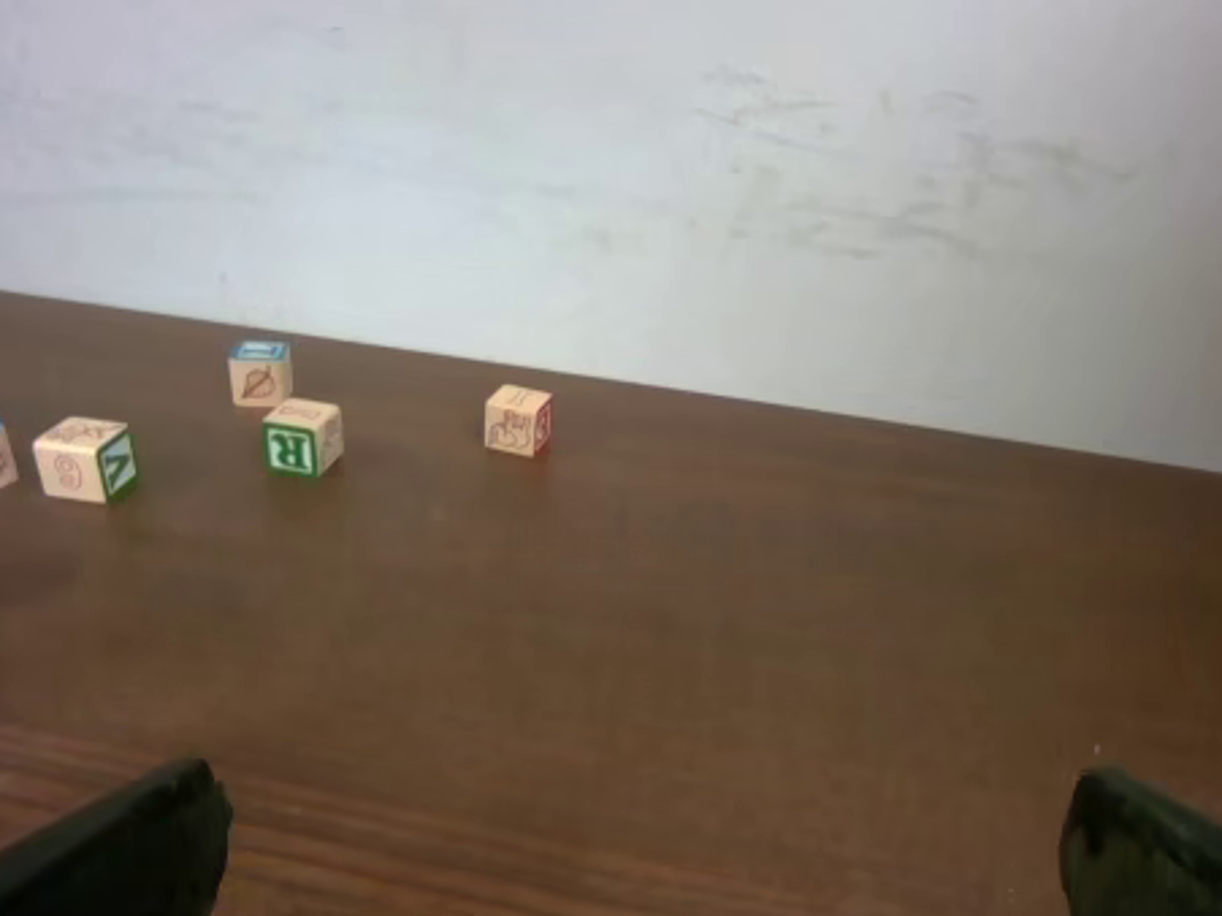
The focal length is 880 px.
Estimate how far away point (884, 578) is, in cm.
45.3
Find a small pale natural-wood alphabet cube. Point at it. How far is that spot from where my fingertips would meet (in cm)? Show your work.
Where the fingertips would meet: pixel (637, 808), depth ≈ 9.5 cm
Small pale natural-wood alphabet cube: pixel (85, 451), depth ≈ 41.0 cm
Forward = object depth - fingertip depth = 41.0 - 9.5 = 31.5 cm
Right of the fingertips ≈ -26.0 cm
Down from the fingertips ≈ -5.1 cm
Distance = sqrt(forward^2 + right^2 + down^2) = sqrt(31.5^2 + (-26.0)^2 + (-5.1)^2) = 41.2 cm
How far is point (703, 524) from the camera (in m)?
0.477
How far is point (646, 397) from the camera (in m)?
0.613
